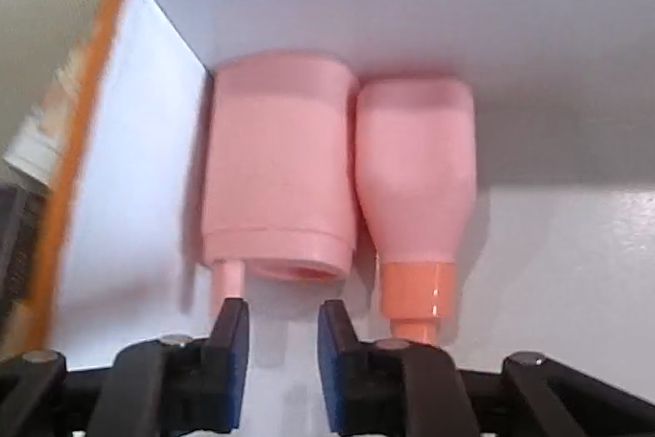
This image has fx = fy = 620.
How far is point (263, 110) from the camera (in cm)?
19.0
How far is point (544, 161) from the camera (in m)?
0.21
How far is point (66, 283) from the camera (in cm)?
14.1
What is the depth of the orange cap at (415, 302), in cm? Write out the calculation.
Real size ≈ 2.3 cm
Edge pixels: (380, 302), (453, 302)
Apparent size = 453 - 380 = 73 px
Depth = focal length · real size / apparent size = 620 · 2.3 / 73 = 19.5 cm
